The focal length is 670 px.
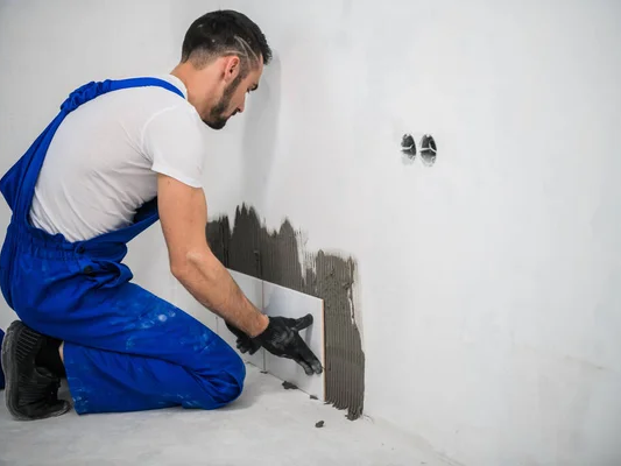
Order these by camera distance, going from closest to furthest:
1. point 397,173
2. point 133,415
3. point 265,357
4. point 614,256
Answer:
1. point 614,256
2. point 397,173
3. point 133,415
4. point 265,357

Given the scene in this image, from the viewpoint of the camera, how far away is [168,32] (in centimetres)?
254

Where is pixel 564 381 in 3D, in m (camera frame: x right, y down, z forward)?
(0.50, 0.30, 1.32)

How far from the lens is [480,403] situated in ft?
4.94

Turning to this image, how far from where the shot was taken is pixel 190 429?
1849 mm

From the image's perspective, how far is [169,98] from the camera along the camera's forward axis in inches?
69.5

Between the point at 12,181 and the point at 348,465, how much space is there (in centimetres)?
124

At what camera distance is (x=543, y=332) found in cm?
135

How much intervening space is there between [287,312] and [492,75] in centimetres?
106

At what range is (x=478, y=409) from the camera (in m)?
1.51

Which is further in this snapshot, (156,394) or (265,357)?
(265,357)

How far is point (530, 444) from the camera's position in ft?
4.61

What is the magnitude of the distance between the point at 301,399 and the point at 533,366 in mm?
871

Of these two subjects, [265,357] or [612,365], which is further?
[265,357]

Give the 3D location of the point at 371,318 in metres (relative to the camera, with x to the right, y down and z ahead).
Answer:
(0.16, 0.23, 1.82)

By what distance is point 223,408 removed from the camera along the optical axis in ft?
6.58

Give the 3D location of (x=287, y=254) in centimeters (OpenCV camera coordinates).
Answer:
(-7, 7, 214)

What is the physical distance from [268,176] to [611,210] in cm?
121

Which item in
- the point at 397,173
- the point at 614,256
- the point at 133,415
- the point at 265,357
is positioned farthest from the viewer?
the point at 265,357

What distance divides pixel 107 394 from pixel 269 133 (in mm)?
936

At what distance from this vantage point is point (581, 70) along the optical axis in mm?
1218

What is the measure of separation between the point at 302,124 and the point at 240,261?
0.63m

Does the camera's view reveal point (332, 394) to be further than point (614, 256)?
Yes
